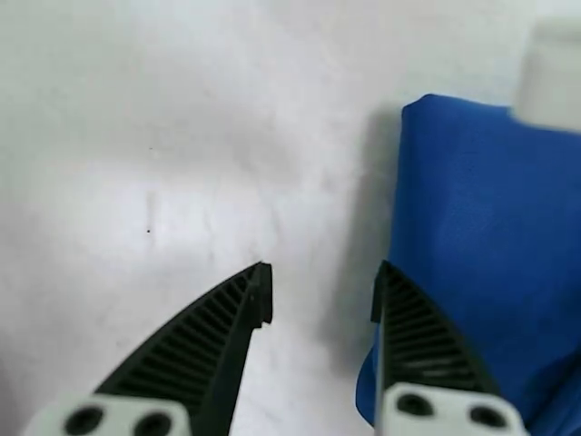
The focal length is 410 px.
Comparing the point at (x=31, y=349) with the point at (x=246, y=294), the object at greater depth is the point at (x=31, y=349).
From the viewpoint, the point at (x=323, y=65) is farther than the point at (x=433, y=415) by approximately 0.07 meters.
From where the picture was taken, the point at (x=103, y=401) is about 0.07 meters away.
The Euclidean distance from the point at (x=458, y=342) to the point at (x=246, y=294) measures 0.06 meters.
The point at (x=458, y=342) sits 0.09 meters from the camera.
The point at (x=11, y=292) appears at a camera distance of 0.18 meters.
